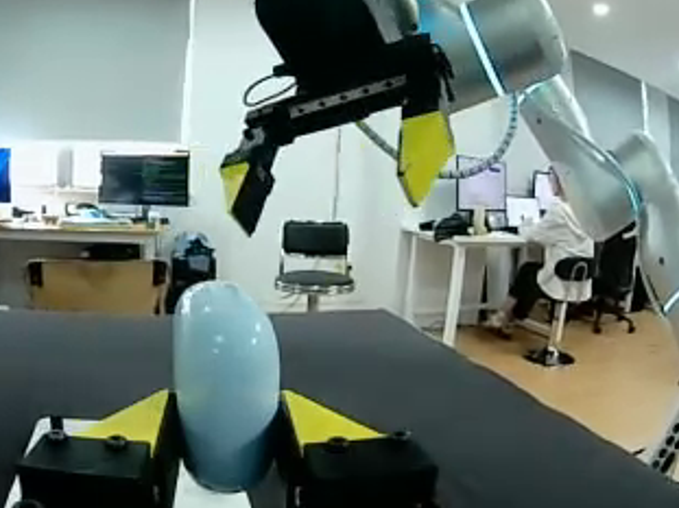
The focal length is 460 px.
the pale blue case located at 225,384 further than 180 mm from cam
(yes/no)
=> no
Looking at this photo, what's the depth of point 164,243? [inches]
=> 103.3 in
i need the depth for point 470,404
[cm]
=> 45.2 cm
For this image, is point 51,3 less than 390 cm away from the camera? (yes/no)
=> yes
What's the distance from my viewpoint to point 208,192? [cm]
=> 273.0 cm
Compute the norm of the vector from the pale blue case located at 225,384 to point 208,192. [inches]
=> 109.5 in
